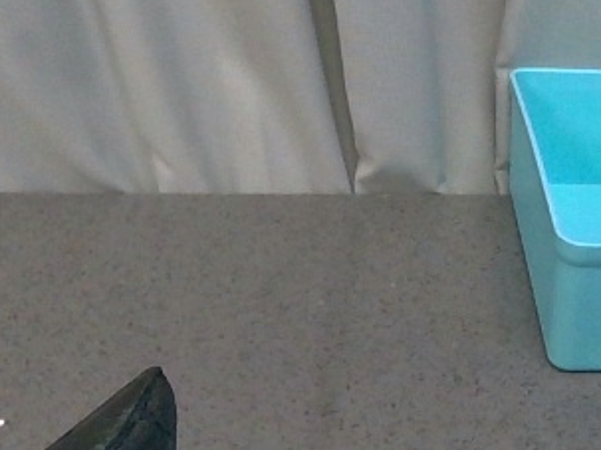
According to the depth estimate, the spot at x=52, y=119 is 643 millimeters from the camera.
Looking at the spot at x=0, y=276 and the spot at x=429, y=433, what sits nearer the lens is the spot at x=429, y=433.
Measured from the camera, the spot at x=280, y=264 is 581 millimeters away.
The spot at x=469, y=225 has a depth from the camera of 608 millimeters.
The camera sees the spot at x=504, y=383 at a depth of 459 millimeters.
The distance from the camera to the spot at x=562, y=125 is 609 millimeters.
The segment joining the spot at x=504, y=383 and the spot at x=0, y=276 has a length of 357 millimeters.
